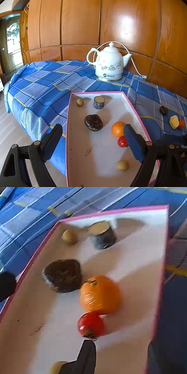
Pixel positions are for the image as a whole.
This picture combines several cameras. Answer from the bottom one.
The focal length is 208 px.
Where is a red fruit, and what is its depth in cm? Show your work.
Pixel: (91, 324)
Opposite edges: (78, 328), (104, 323)
Apparent span = sqrt((104 - 78)**2 + (328 - 323)**2) = 26 px
Actual span ~ 2.5 cm
Depth = focal length * actual span / apparent span = 208 * 2.5 / 26 = 20.0 cm
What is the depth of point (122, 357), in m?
0.18
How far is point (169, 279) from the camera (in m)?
0.23
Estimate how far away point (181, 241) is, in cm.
25.4
